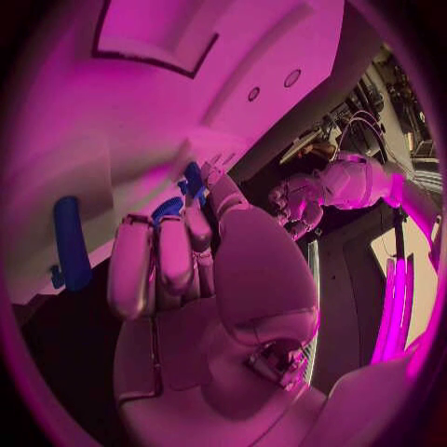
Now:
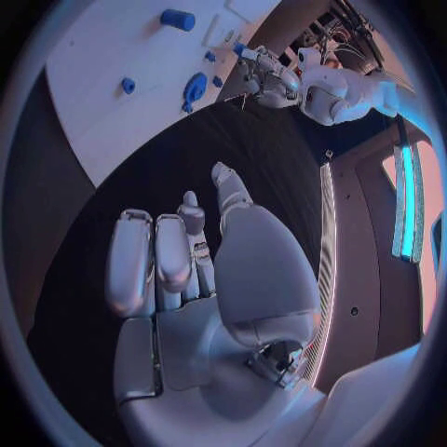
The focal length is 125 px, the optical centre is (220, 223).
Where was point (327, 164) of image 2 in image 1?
[315, 241]
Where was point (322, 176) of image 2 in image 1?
[310, 253]
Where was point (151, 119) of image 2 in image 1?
[110, 246]
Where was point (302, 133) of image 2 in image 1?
hidden
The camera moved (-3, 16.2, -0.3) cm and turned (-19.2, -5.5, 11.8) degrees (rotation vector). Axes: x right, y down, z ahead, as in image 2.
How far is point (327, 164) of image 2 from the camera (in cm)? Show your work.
In image 1: (315, 241)
Lens distortion: too large to triangulate
Depth ≈ 198.7 cm
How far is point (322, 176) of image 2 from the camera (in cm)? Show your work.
In image 1: (310, 253)
Lens distortion: too large to triangulate
Depth ≈ 184.8 cm
